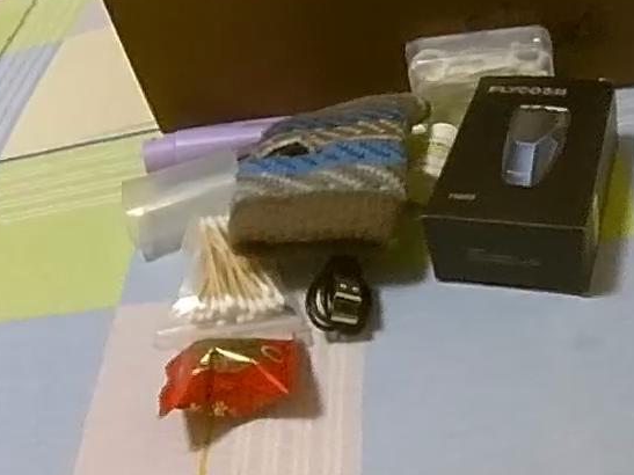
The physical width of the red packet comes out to 0.04 metres.
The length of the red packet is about 0.07 metres.
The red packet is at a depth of 0.40 metres.
